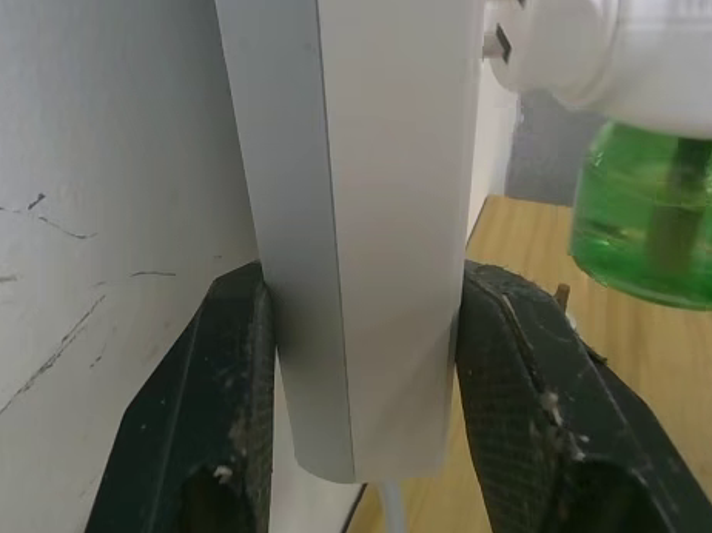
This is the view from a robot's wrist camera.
[INFO] pixel <386, 48> depth (from camera): 0.07 meters
[INFO] camera depth of the power strip located at <349, 154>: 0.07 meters
[INFO] pixel <424, 70> distance from viewpoint: 0.07 meters
[INFO] spatial distance pixel <127, 28> to the power strip located at <349, 154>: 0.04 meters
[INFO] camera range to pixel <259, 489>: 0.07 meters
[INFO] pixel <26, 159> z-depth: 0.08 meters
[INFO] pixel <339, 336> distance from viewpoint: 0.09 meters
